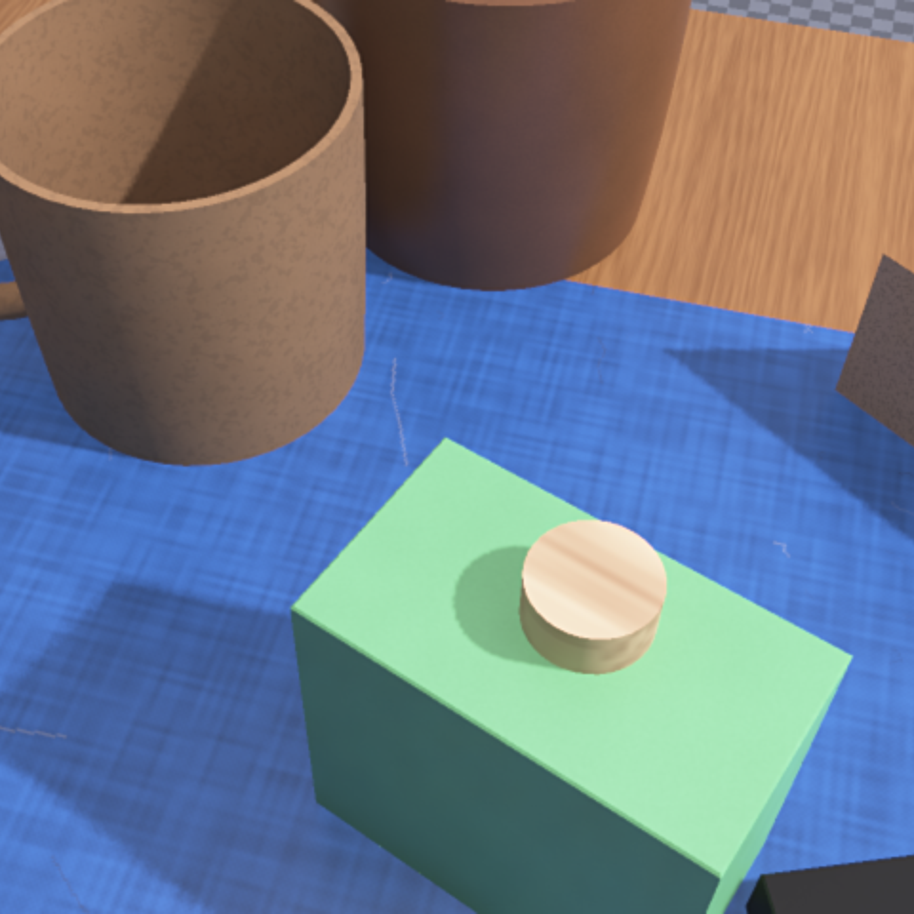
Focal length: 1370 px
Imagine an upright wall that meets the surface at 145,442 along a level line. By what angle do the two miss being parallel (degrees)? 3
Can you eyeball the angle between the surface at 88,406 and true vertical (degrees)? 3
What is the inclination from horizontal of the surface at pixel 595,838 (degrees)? 90
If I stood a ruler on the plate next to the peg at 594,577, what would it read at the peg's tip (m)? 0.011
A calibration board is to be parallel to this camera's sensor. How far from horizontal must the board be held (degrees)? 39
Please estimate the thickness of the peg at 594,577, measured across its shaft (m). 0.024
